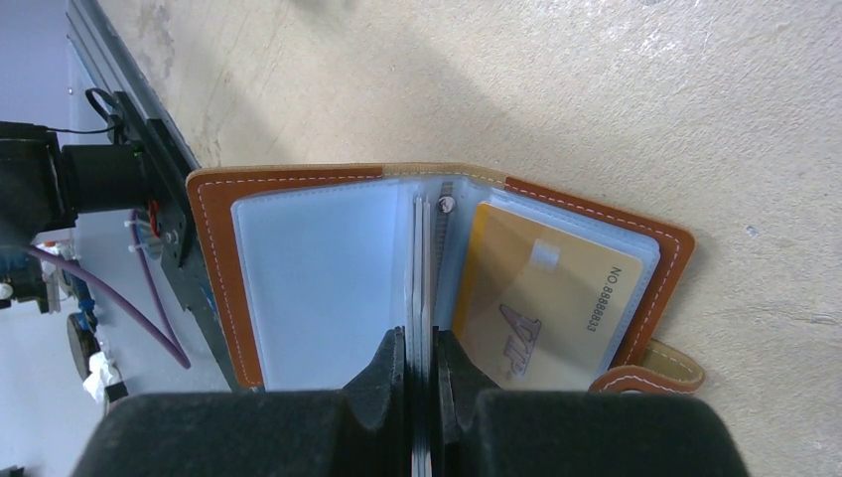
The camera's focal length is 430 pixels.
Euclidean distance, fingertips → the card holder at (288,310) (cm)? 4.5 centimeters.
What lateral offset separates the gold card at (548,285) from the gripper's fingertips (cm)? Right: 4.0 centimeters.
